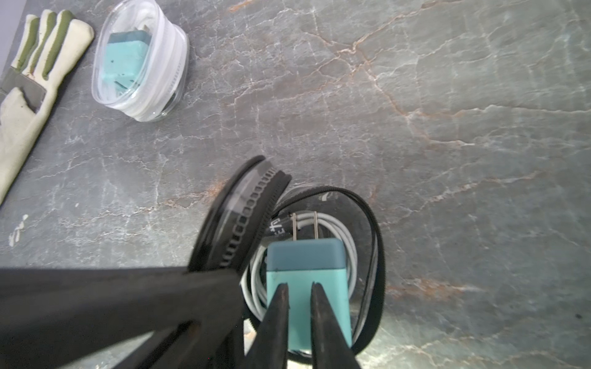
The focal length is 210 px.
How far is the table at (416, 95) from where the picture was taken?
1. 0.10 m 2. 0.14 m
Answer: 2
Distance of the open black-rimmed case at (379, 255) from the lens?
1. 0.13 m 2. 0.21 m
Answer: 1
Camera distance of the white-rimmed case at (141, 61)?
1. 0.10 m 2. 0.31 m 3. 0.18 m 4. 0.06 m
Answer: 3
What's nearer the camera in this picture, the spot at pixel (383, 52) or the spot at pixel (498, 151)?
1. the spot at pixel (498, 151) 2. the spot at pixel (383, 52)
Answer: 1
The spot at pixel (74, 61) is how far from the camera?
1. 0.17 m 2. 0.40 m 3. 0.26 m 4. 0.11 m
Answer: 3
Work out how far the spot at pixel (74, 61) is from the table at (416, 95).
1. 0.20 m 2. 0.39 m
Answer: 2
